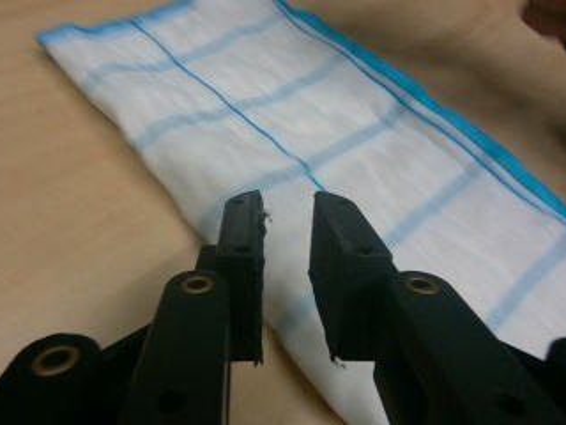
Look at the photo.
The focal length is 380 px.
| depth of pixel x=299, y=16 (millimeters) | 247 |
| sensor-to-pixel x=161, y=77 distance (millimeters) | 188 |
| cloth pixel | x=372, y=151 |
